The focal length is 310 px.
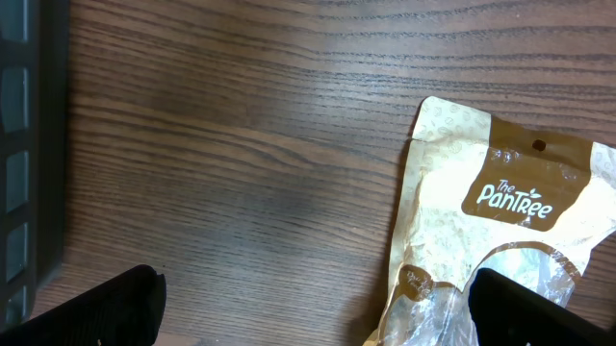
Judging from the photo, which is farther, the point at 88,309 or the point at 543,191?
the point at 543,191

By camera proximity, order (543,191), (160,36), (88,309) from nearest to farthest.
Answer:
(88,309) < (160,36) < (543,191)

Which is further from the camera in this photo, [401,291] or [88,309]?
[401,291]

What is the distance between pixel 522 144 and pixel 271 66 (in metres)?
0.16

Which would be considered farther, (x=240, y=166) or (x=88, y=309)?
(x=240, y=166)

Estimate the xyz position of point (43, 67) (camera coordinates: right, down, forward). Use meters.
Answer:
(-0.136, -0.055, 0.159)

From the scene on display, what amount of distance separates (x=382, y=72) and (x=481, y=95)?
64 mm

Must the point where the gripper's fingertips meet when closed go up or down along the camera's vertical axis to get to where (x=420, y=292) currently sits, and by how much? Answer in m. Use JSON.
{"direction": "down", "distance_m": 0.040}

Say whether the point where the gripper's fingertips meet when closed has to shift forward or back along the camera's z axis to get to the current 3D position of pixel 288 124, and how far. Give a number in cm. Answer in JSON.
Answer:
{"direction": "forward", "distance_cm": 9.3}

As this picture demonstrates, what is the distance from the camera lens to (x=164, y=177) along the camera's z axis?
19.5cm

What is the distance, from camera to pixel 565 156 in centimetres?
19.2

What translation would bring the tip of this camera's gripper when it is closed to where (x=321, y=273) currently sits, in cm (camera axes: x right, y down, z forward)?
(1.0, 3.6, 12.4)

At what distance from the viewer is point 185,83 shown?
0.18 m

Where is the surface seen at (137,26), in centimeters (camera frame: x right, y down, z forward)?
(-9.4, -8.1, 17.0)

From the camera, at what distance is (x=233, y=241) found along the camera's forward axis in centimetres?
21.0

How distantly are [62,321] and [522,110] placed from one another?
235mm

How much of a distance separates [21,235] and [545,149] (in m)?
0.29

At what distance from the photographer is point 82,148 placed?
0.19 meters

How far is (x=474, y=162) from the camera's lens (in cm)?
18.6

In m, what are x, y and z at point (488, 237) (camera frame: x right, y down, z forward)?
(0.116, 0.042, 0.201)

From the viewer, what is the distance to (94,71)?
17.5cm

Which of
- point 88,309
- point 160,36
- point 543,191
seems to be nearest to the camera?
point 88,309

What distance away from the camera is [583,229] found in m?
0.20

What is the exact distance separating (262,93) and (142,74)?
0.07 m

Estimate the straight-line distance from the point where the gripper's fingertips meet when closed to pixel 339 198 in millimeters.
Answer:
112

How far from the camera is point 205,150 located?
0.627ft

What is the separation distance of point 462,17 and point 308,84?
95 mm
